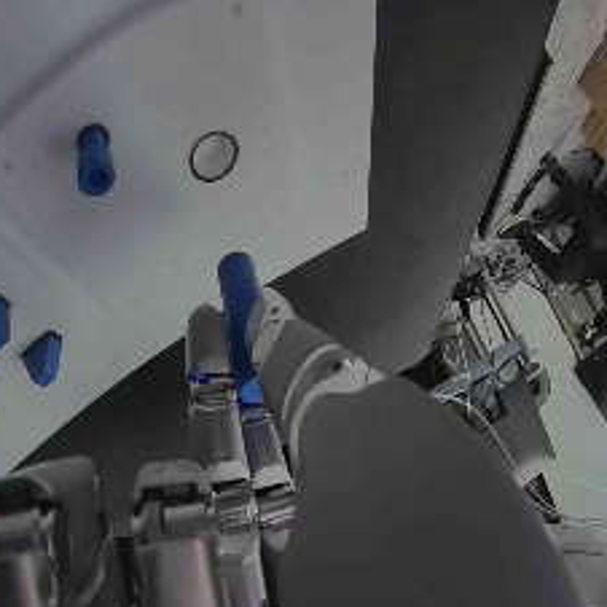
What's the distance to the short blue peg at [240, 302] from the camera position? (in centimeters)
14.6 cm
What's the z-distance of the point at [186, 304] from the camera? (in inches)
8.7 in
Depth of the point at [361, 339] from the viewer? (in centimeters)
41.5 cm
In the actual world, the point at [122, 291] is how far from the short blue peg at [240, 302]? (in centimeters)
8.0 cm
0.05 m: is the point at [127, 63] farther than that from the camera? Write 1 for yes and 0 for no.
1
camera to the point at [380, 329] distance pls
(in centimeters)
41.7 cm
